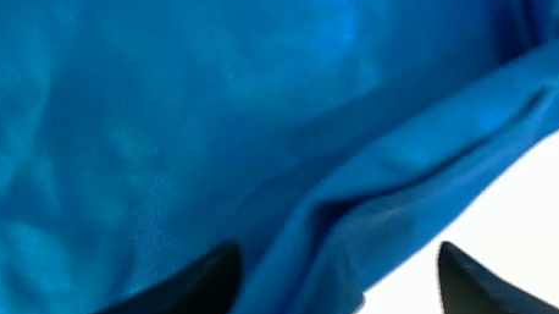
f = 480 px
[request] fingertips to the napkin at (197, 86), forward component along the gripper's axis only? Tell me briefly.
[reply] The napkin at (197, 86): 3.2 centimetres.
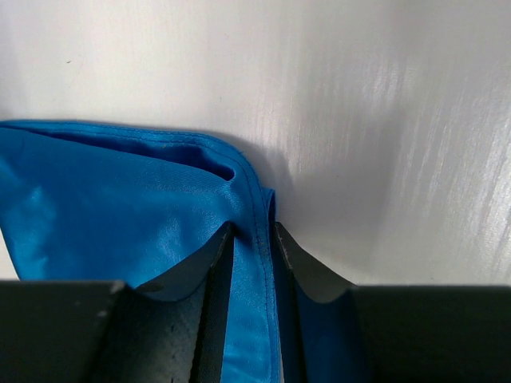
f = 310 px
[request] fingertips to the napkin at (120, 200), forward component along the gripper's axis only? Tell me briefly.
[reply] The napkin at (120, 200): 3.2 centimetres.
